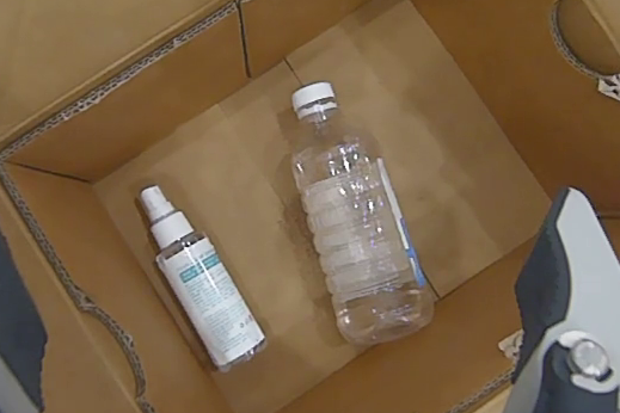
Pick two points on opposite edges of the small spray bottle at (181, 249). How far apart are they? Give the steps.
True span ≈ 13.8 cm
Edge pixels: (146, 187), (245, 360)
Span in pixels = √((245 - 146)² + (360 - 187)²) = 199 px
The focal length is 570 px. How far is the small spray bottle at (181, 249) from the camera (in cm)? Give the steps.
Distance from the camera = focal length × true span / span in pixels = 570 × 13.8 / 199 = 39.5 cm
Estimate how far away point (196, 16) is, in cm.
28.6
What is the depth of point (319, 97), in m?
0.40
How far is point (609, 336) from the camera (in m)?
0.09
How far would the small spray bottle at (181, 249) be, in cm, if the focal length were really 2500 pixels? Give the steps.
Distance from the camera = focal length × true span / span in pixels = 2500 × 13.8 / 199 = 173.4 cm
